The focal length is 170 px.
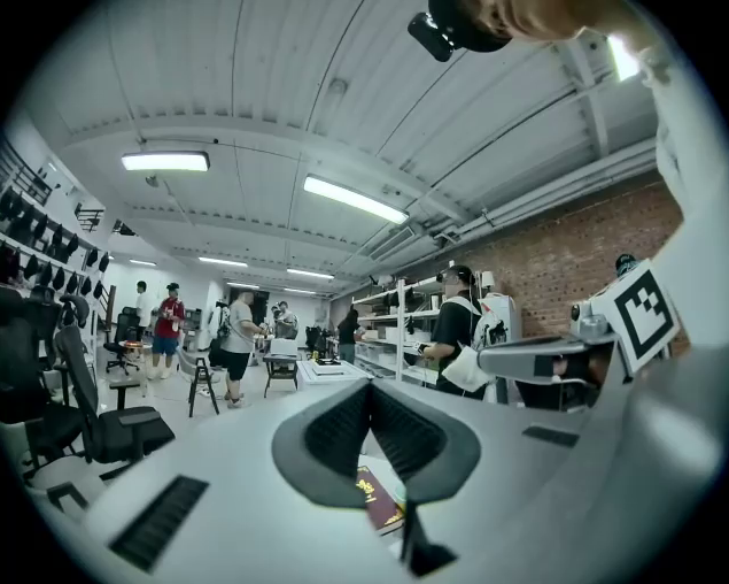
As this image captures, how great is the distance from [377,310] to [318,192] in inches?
105.85

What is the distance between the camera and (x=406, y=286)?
2535mm

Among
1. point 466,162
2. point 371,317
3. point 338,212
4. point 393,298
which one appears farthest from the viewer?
point 371,317

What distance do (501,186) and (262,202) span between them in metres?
3.245

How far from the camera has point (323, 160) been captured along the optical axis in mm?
1551

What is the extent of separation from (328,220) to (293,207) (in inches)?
23.62

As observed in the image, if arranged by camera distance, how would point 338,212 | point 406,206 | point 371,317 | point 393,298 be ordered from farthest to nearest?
point 371,317 → point 393,298 → point 338,212 → point 406,206

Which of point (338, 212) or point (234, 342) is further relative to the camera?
point (338, 212)

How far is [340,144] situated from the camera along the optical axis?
1339mm

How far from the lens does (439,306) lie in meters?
2.081

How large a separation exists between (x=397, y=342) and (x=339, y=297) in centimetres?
318.9

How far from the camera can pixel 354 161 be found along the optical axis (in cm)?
138.5

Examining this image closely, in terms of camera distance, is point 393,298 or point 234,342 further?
point 393,298

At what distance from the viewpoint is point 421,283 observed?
2.260 meters

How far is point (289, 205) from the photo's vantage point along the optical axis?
2281 mm

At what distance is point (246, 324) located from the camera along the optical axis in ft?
6.300

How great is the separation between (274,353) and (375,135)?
10.727ft

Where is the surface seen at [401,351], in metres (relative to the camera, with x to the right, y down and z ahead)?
(0.540, 0.872, 2.434)

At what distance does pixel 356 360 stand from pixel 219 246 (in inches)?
166.91

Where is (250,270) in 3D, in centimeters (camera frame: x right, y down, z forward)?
(-325.8, -61.6, 442.4)

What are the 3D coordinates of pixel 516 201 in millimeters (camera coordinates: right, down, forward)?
(1634, -980, 1385)

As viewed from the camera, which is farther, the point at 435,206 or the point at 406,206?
the point at 406,206

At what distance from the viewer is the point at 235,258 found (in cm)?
392.5
